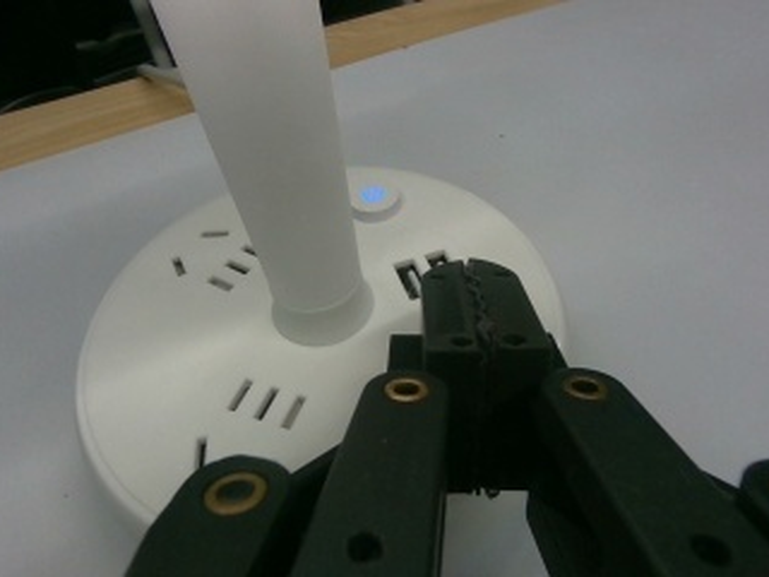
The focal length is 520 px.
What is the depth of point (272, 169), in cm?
8.4
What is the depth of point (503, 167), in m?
0.208
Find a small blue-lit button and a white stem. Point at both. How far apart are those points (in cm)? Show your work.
Small blue-lit button: at (373, 195), depth: about 14.8 cm
White stem: at (272, 157), depth: about 8.2 cm
Offset in the image plane: about 1.2 cm
Depth offset = 14.8 - 8.2 = 6.6 cm
Total distance = sqrt(offset in the image plane^2 + depth offset^2) = sqrt(1.2^2 + 6.6^2) = 6.7 cm
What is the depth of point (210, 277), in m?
0.134
